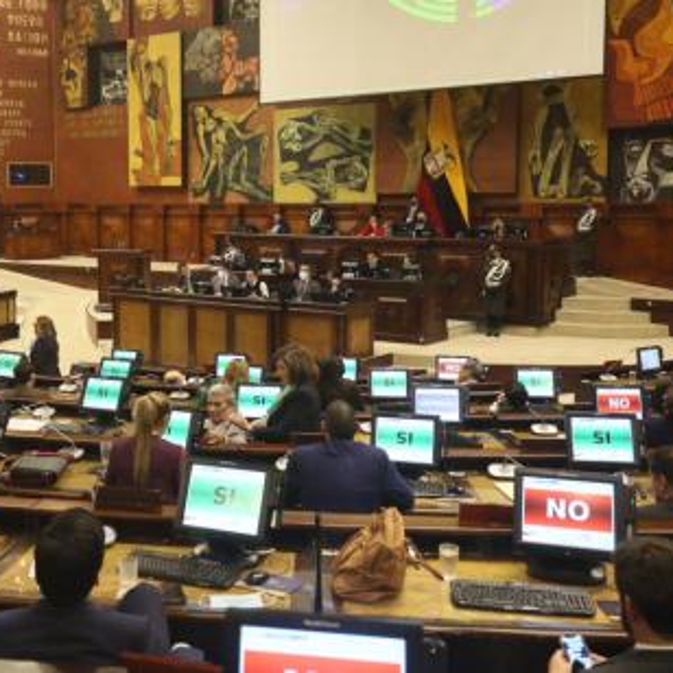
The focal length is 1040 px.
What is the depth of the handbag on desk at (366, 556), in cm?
394.7
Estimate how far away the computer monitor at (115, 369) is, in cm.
946.9
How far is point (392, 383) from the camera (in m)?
8.898
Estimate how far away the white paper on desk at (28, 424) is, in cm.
753.1
